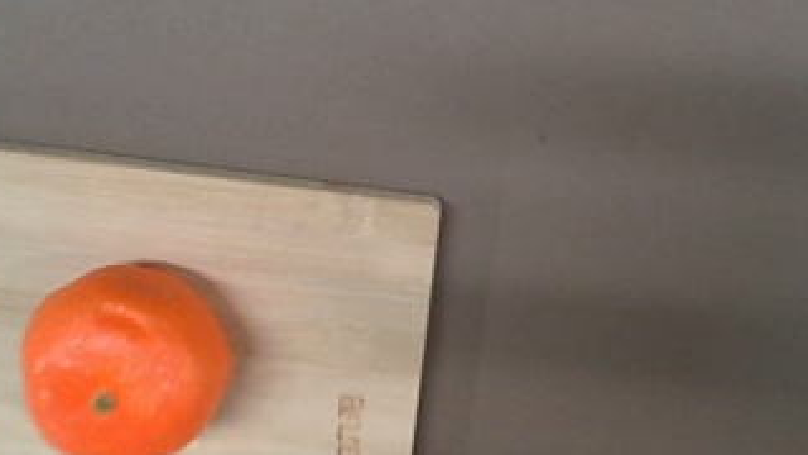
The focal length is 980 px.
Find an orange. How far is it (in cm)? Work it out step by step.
Location: (127, 350)
Edges: (30, 413), (215, 320)
Span in pixels = √((215 - 30)² + (413 - 320)²) = 207 px
Physical span ≈ 7.2 cm
Distance from the camera = focal length × physical span / span in pixels = 980 × 7.2 / 207 = 34.1 cm
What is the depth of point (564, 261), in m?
0.401
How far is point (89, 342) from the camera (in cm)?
34.1
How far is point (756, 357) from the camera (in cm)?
41.1
